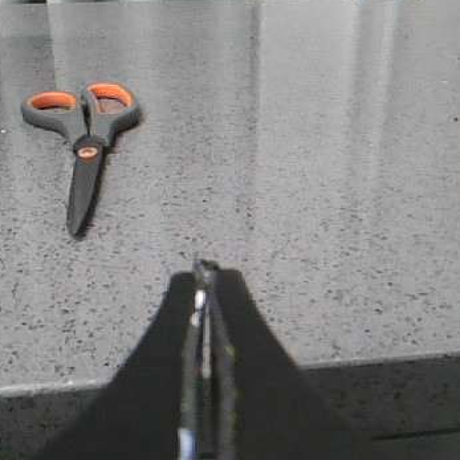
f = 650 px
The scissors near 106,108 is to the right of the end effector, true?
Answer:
No
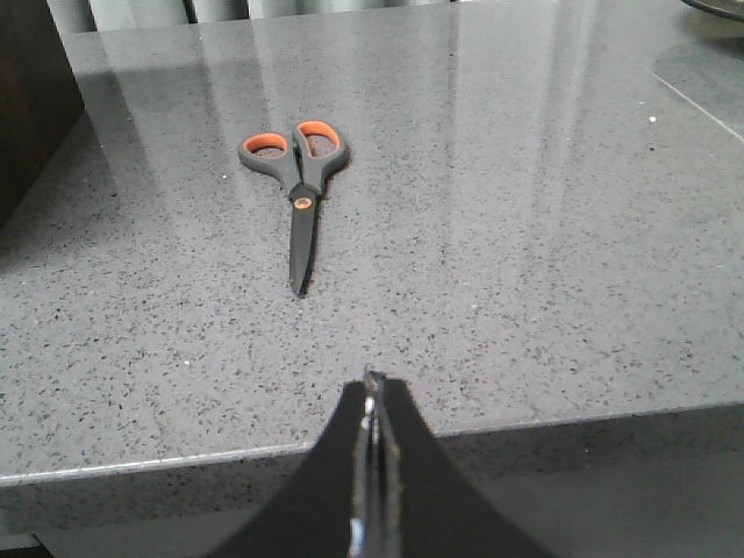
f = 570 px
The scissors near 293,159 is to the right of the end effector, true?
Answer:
No
